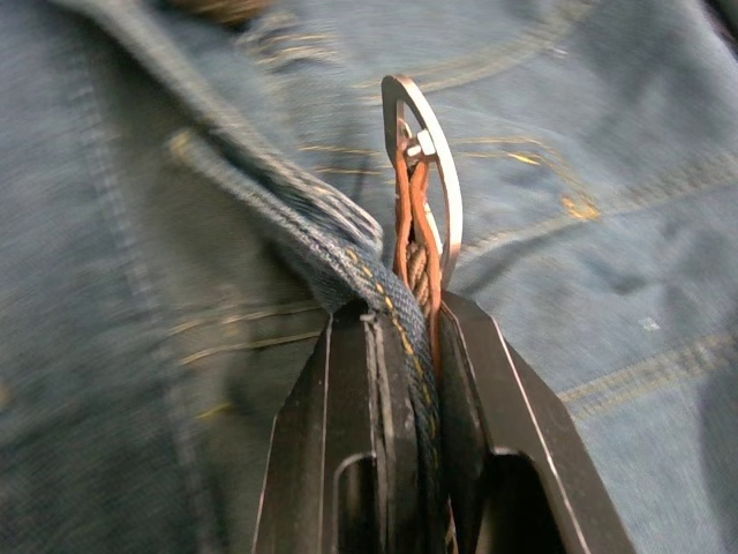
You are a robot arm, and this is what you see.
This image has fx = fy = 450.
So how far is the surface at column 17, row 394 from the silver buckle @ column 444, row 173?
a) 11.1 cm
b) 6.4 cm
a)
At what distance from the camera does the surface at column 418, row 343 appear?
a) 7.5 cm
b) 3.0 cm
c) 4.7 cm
a)
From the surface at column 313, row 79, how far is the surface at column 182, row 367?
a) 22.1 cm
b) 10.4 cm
b)
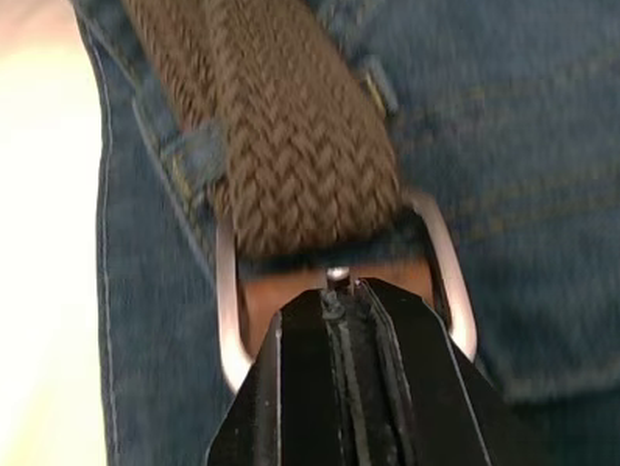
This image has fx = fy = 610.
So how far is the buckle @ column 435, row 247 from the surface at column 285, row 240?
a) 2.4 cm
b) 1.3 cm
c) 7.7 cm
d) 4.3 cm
a)
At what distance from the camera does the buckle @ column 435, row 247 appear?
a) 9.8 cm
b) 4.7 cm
a)
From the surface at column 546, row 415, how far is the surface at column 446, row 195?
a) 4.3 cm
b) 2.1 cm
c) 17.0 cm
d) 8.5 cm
a)
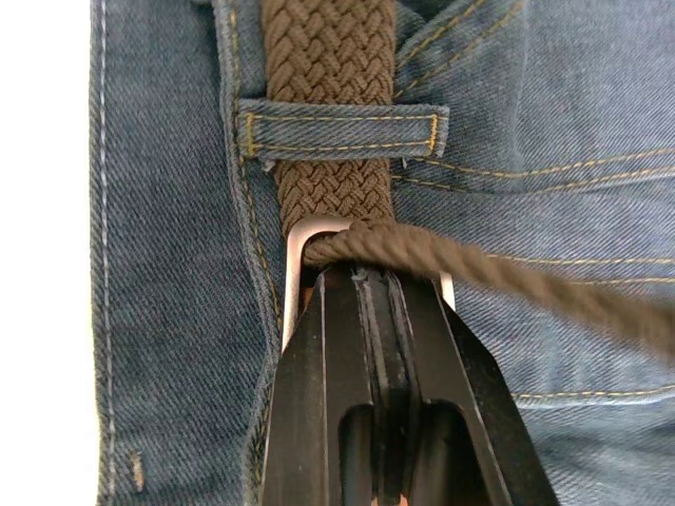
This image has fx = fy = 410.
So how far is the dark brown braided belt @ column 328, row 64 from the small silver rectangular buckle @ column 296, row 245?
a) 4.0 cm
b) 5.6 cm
a)
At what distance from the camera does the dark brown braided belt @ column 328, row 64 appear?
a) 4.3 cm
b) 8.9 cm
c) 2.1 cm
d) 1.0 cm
b)
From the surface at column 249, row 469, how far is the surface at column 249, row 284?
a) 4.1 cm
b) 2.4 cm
a)
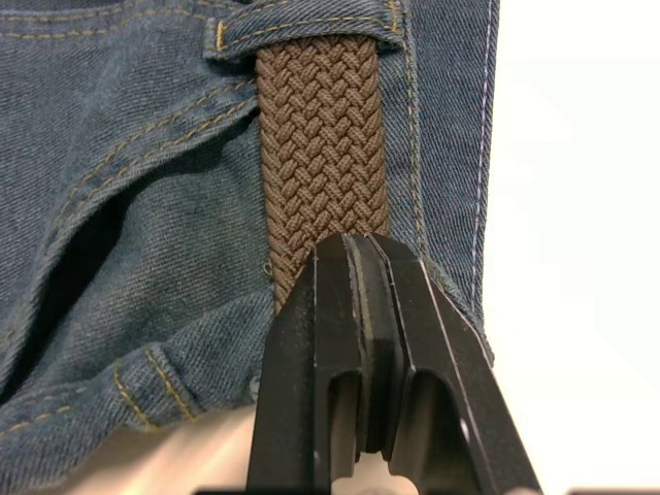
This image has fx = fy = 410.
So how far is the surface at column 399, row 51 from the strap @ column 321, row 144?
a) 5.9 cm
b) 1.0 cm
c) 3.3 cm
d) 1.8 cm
c)
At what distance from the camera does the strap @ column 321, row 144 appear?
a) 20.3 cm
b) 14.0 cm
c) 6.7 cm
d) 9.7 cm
d)
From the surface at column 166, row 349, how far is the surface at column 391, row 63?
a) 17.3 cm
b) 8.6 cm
b)
